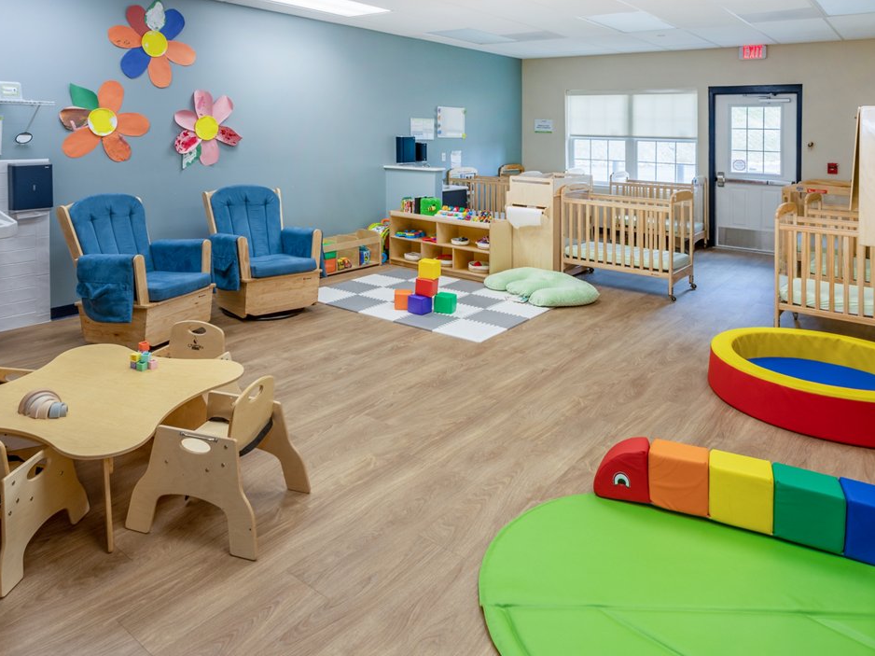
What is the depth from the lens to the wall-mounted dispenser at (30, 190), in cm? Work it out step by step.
Edges: (30, 163), (30, 211)
Physical size across the line of sight ≈ 32.0 cm
Size in pixels = 211 - 163 = 48 px
Focal length ≈ 750 px
Depth = focal length × physical size / size in pixels = 750 × 32.0 / 48 = 500.0 cm
